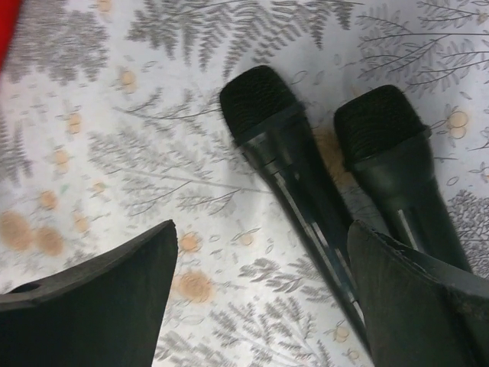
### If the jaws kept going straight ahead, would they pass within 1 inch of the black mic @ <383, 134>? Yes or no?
no

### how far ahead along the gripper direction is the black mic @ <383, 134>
4.7 centimeters

